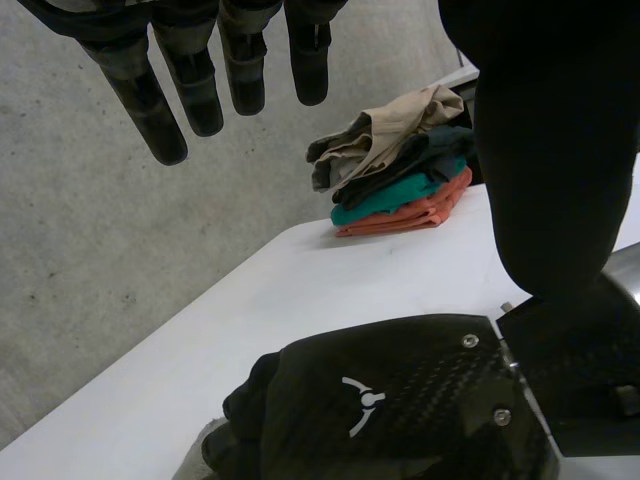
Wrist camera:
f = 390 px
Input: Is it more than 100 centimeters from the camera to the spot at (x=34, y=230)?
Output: No.
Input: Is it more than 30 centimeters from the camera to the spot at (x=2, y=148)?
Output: Yes.
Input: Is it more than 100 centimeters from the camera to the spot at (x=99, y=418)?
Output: No.
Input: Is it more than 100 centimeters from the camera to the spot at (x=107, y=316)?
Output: No.
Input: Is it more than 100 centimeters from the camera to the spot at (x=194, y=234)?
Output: No.
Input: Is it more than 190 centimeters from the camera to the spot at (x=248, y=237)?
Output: No.
